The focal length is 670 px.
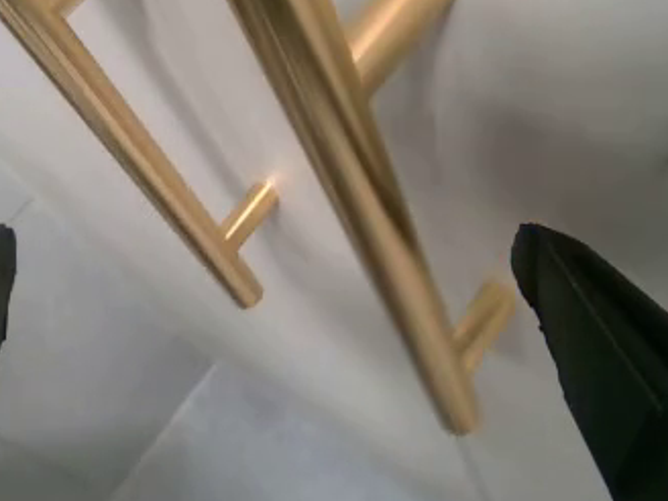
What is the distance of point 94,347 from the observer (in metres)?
0.69

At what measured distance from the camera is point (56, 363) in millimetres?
655

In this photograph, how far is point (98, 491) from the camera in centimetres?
77.3

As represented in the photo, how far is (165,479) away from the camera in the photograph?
2.663ft

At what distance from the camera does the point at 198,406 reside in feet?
2.77

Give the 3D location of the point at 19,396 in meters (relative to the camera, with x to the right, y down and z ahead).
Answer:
(-0.320, 0.149, 0.635)

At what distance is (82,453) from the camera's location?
730 millimetres

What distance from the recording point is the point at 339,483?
29.52 inches

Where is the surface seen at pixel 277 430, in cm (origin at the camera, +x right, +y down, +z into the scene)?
(-7.0, 21.8, 80.3)

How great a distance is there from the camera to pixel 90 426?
0.73 metres

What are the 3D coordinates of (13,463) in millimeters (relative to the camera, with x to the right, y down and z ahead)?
(-341, 228, 660)

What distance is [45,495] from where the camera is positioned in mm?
710
